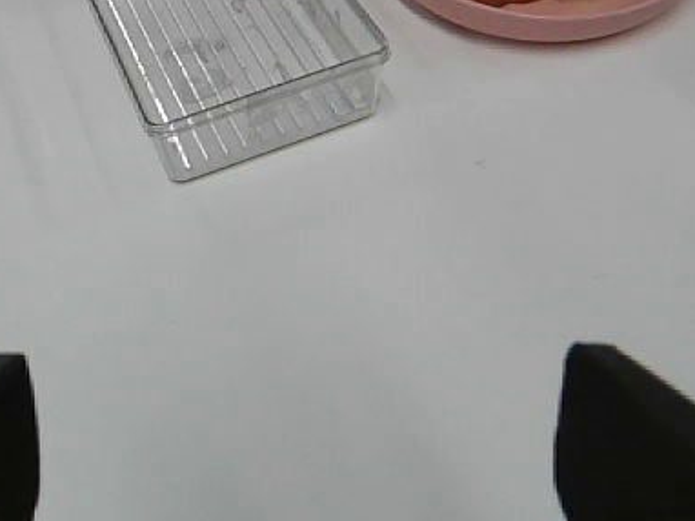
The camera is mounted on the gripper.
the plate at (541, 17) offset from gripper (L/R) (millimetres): right: 145
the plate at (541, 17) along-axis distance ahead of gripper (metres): 0.40
